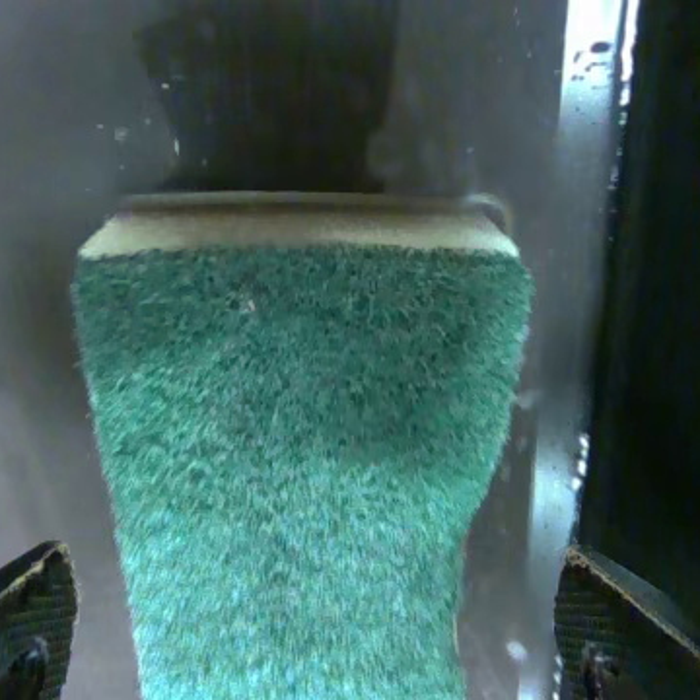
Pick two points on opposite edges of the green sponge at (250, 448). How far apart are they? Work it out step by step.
Real size ≈ 5.3 cm
Opposite edges: (101, 449), (499, 447)
Size in the image = √((499 − 101)² + (449 − 447)²) = 398 px
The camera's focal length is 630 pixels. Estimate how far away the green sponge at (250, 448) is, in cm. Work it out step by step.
Distance = focal length × real size ÷ size in the image = 630 × 5.3 ÷ 398 = 8.4 cm
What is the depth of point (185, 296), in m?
0.075
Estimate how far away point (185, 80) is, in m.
0.091
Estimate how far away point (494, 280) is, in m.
0.076
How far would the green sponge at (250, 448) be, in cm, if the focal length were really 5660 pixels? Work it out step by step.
Distance = focal length × real size ÷ size in the image = 5660 × 5.3 ÷ 398 = 75.4 cm
